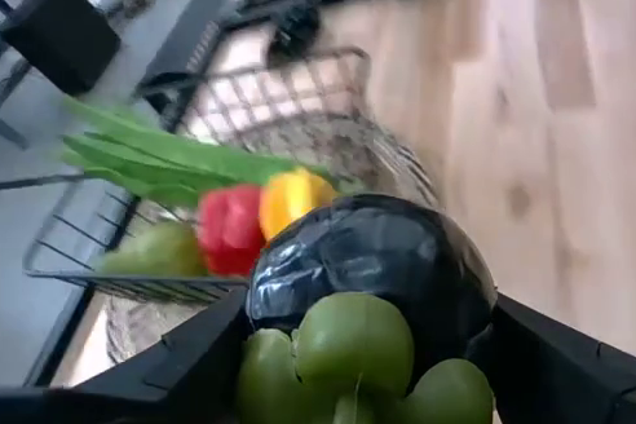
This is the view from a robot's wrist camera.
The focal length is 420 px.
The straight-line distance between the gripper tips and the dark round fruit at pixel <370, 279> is 3 cm.
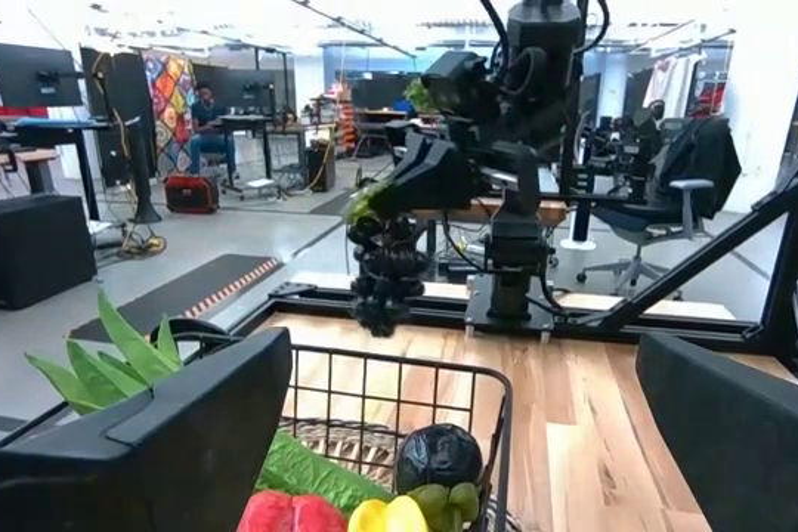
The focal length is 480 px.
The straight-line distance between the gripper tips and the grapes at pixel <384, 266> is 28 cm.
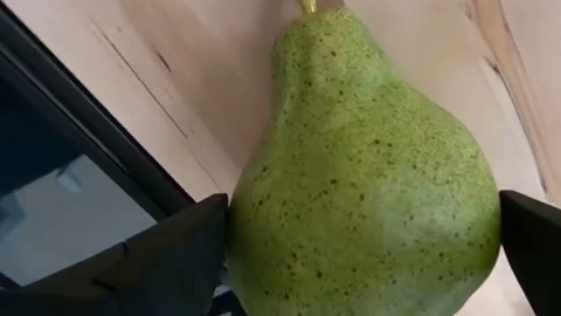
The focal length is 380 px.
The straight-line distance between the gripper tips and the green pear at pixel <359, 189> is 3 cm.
